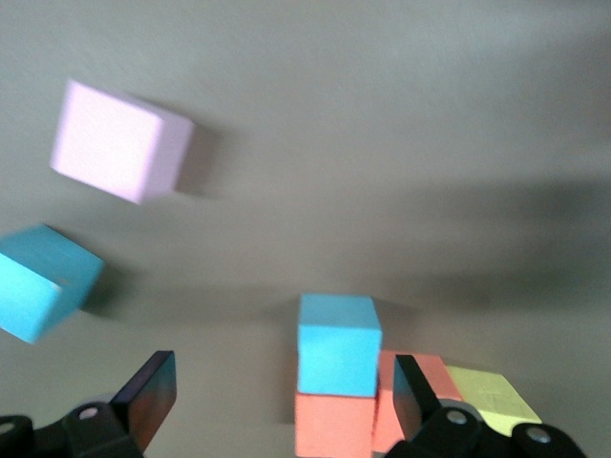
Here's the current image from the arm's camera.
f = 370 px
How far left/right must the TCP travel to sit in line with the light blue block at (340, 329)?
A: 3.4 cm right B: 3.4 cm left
A
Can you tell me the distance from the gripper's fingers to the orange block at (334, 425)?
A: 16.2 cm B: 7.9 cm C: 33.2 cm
A
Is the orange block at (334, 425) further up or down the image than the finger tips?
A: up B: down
B
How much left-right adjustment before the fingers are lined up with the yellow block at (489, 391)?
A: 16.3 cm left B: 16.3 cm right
B
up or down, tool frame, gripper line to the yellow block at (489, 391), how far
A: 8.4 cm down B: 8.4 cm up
A
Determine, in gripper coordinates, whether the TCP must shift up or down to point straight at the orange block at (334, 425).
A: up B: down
B
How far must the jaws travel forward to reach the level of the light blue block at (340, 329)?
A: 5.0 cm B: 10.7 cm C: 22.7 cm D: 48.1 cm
B
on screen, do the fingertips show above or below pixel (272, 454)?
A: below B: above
B
